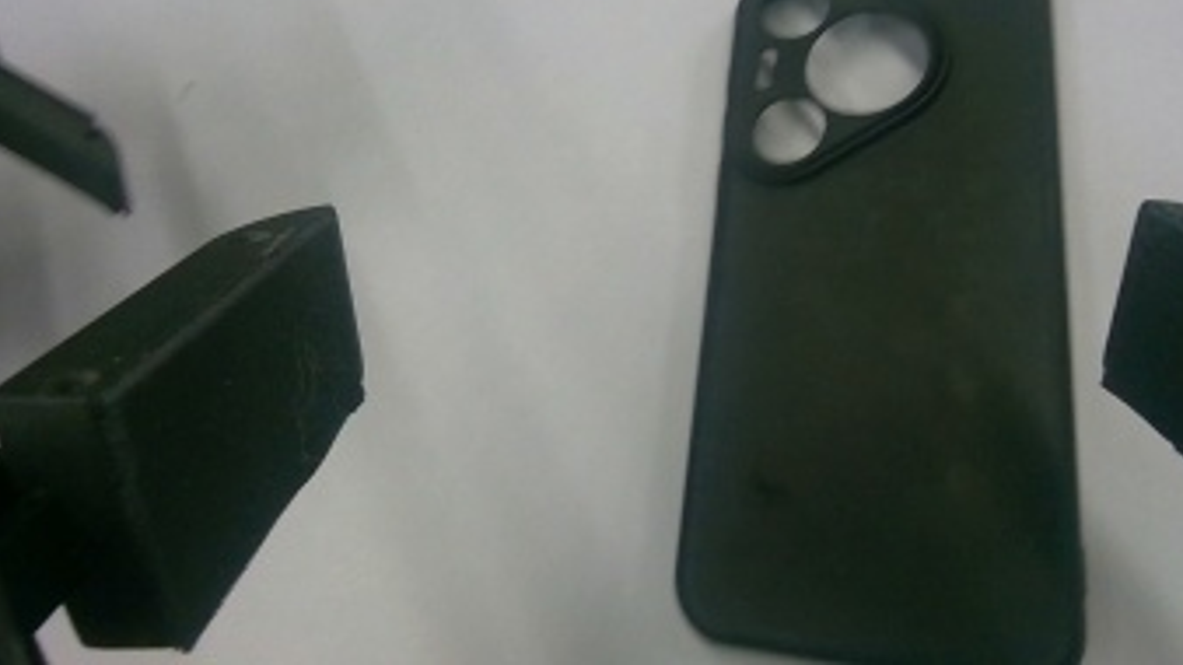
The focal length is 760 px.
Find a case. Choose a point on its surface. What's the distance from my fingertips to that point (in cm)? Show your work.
Where the fingertips would meet: at (737, 289), depth ~ 11.2 cm
Case: at (890, 334), depth ~ 16.0 cm
Ahead = object depth - fingertip depth = 16.0 - 11.2 = 4.8 cm
Right of the fingertips ~ 3.6 cm
Down from the fingertips ~ 1.2 cm
Distance = sqrt(ahead**2 + right**2 + down**2) = sqrt(4.8**2 + 3.6**2 + 1.2**2) = 6.1 cm
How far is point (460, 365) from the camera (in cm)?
20.3
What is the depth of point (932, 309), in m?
0.159
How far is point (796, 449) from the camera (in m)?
0.158
